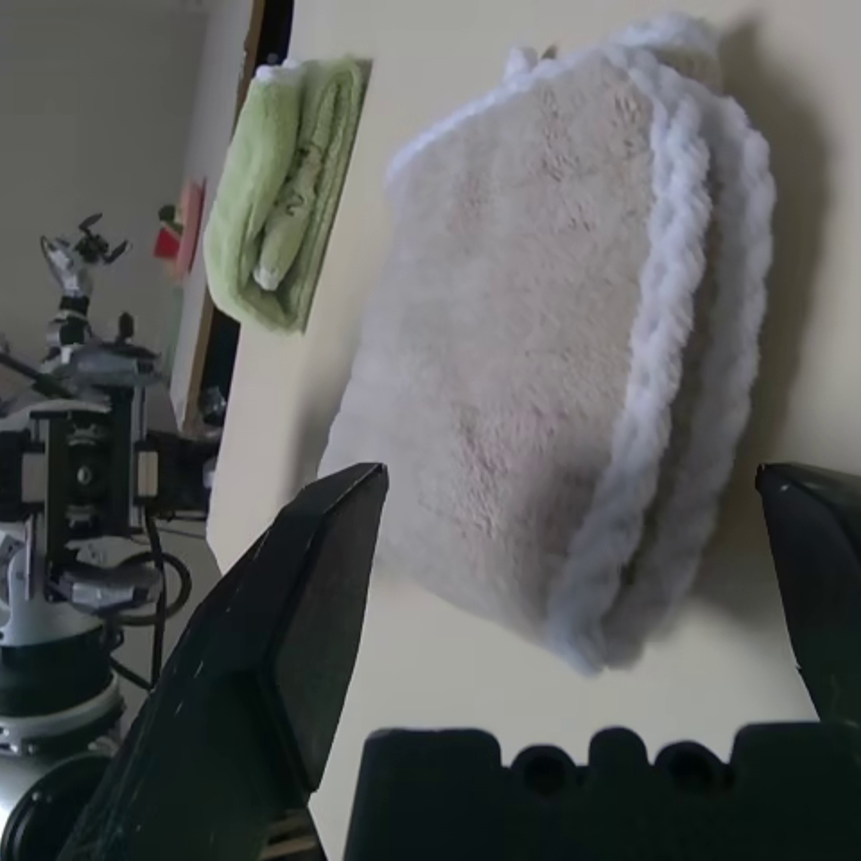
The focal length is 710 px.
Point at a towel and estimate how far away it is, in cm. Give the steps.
Pixel: (286, 162)
Edges: (243, 323), (313, 64)
Size in pixels = √((313 - 243)² + (323 - 64)²) = 268 px
Real size ≈ 15.9 cm
Distance from the camera = focal length · real size / size in pixels = 710 · 15.9 / 268 = 42.1 cm
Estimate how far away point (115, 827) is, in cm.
6.2
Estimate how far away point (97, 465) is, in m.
0.295
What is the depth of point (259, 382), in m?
0.573
